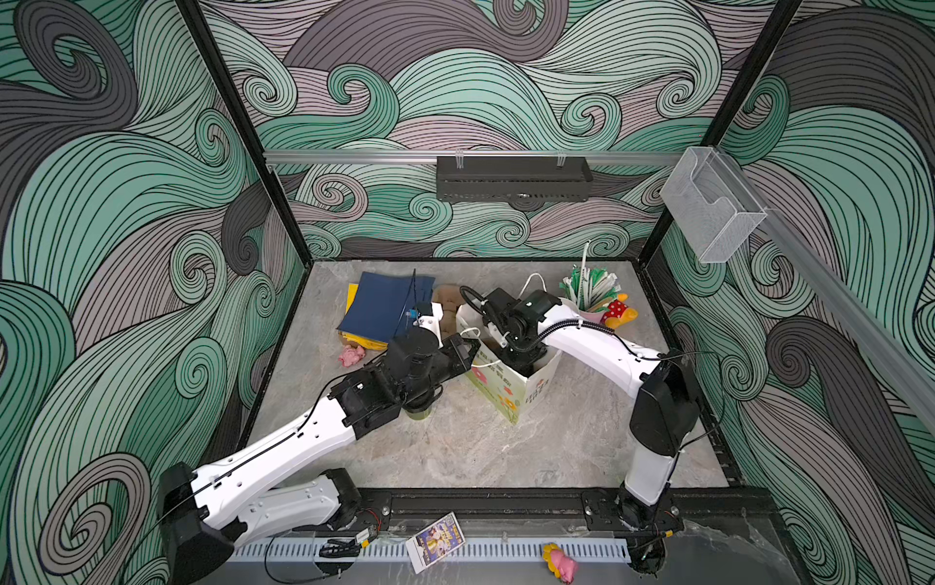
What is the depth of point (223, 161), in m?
0.845
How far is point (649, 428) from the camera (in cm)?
48.4
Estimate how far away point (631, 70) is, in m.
0.826
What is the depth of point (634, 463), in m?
0.599
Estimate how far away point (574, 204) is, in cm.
110.8
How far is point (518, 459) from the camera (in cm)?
81.7
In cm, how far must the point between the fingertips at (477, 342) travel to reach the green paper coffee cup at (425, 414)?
27.0
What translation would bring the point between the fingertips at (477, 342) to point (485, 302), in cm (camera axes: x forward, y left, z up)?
-1.3, -1.5, 7.9
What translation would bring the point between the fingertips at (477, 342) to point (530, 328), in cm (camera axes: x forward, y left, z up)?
-9.4, -8.5, 3.8
